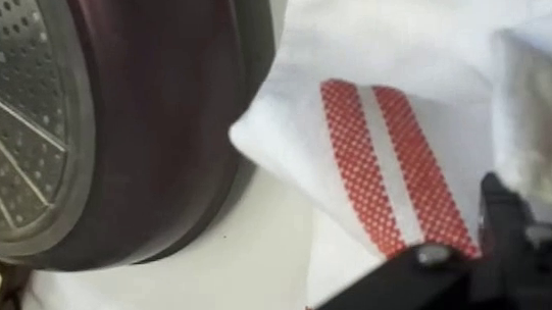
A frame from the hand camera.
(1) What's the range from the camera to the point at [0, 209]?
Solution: Estimated at 40.9 cm.
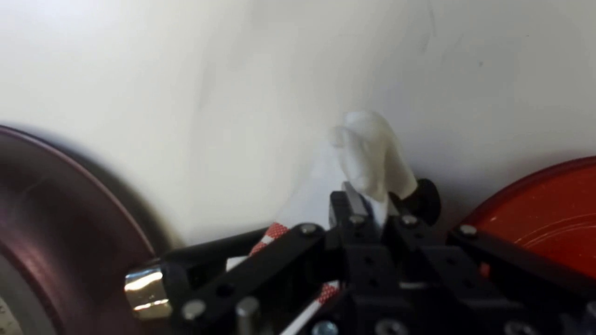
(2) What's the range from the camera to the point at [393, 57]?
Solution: Estimated at 23.1 cm.
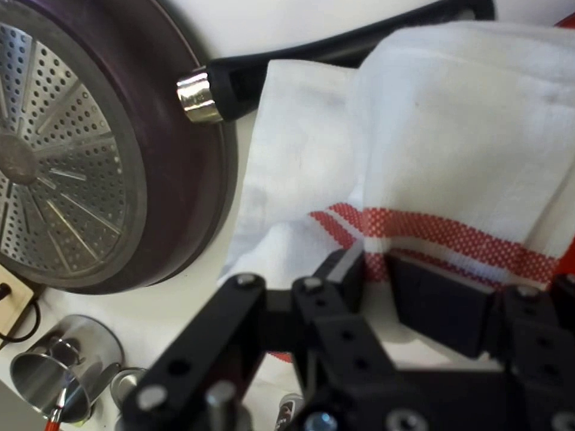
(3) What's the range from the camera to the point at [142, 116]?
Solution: Estimated at 30.0 cm.
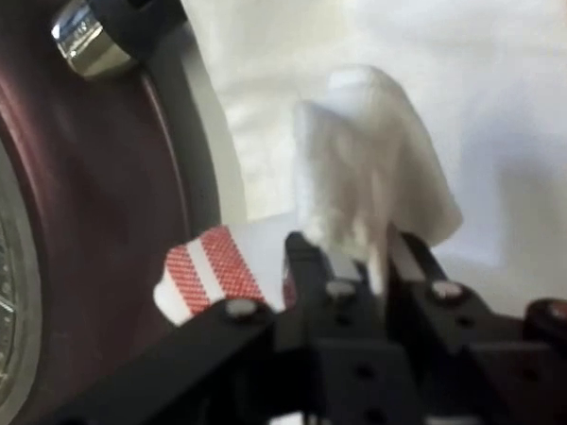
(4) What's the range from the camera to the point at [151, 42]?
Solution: Estimated at 26.1 cm.
